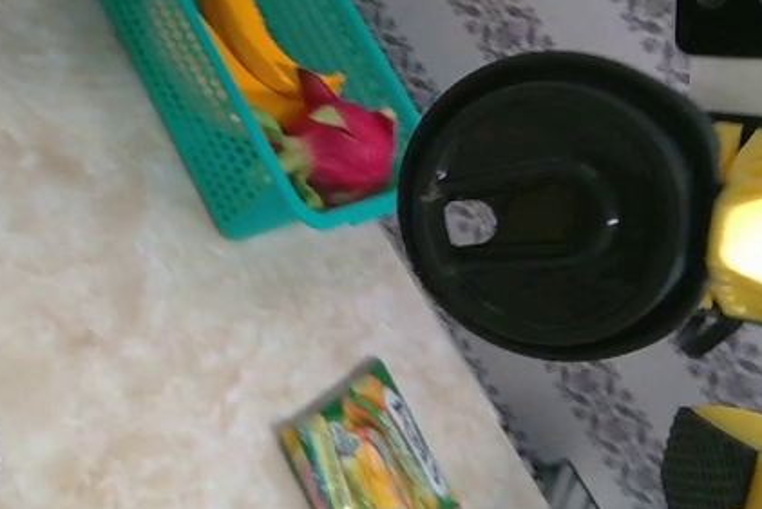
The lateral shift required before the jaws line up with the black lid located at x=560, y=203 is 6.0 centimeters to the right.
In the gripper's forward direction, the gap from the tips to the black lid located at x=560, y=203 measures 9.4 centimeters.
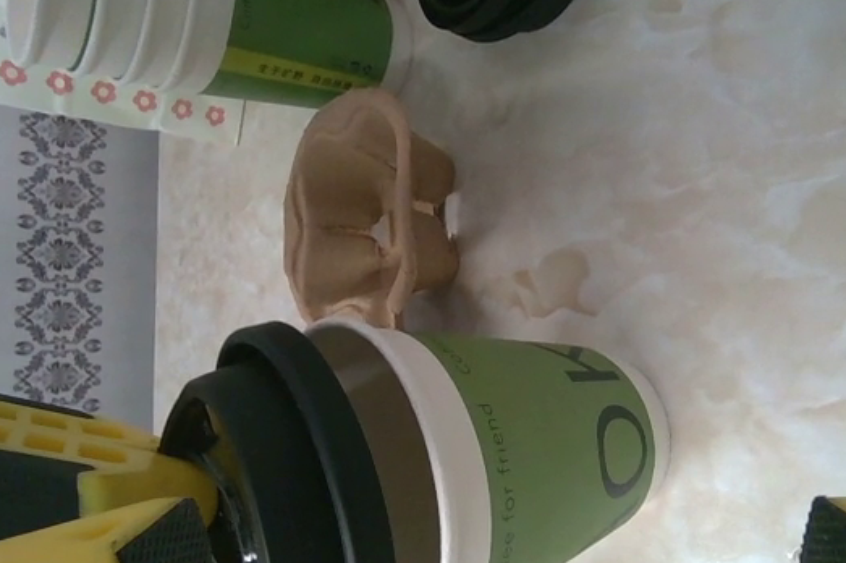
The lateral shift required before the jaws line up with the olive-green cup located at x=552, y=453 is 1.2 centimeters to the right.
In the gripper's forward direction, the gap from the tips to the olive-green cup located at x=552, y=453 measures 6.0 centimeters.
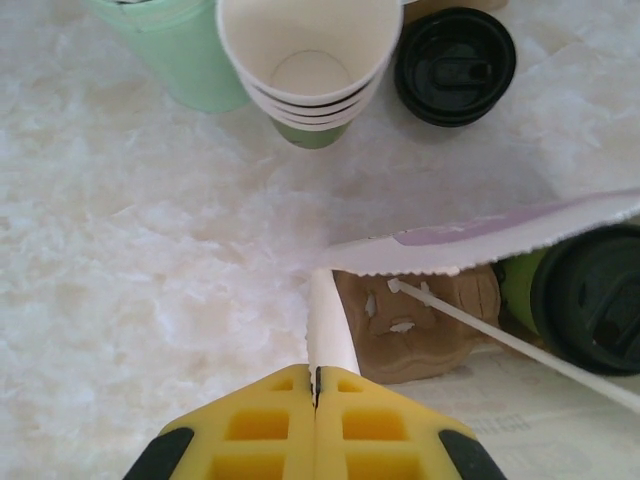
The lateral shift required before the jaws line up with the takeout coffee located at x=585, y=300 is 14.8 centimeters to the right.
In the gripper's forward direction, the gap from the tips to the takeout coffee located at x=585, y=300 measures 11.0 centimeters.
